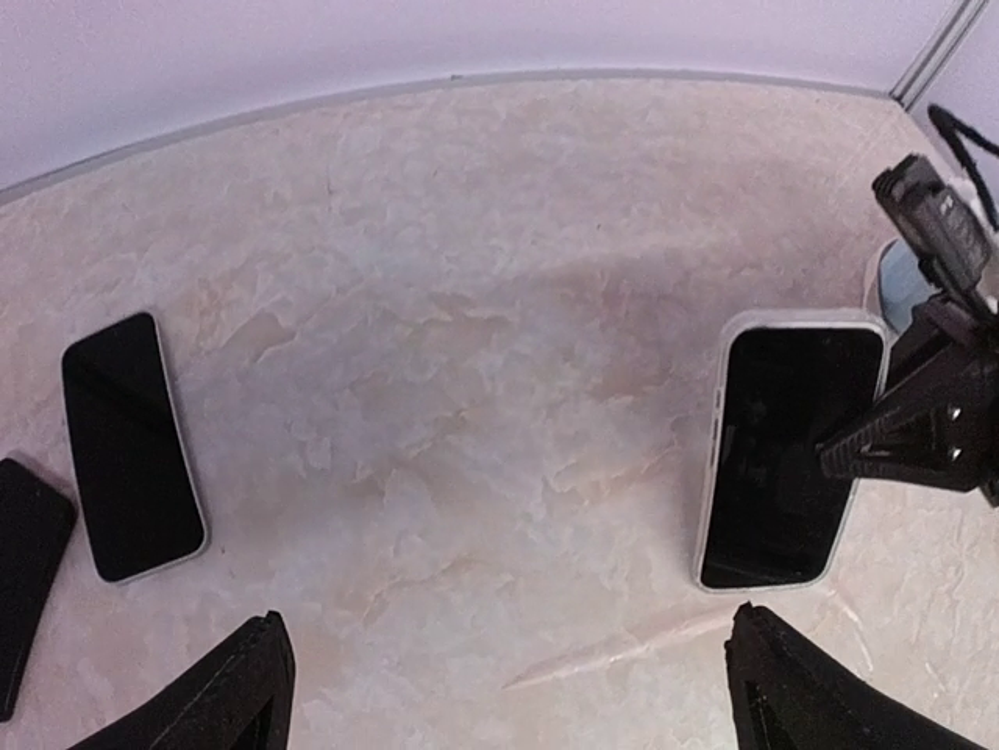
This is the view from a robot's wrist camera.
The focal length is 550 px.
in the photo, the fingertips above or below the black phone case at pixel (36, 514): below
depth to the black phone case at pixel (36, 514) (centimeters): 21.9
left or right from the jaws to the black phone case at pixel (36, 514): left
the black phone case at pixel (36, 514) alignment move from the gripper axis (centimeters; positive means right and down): (-25.4, 7.7)
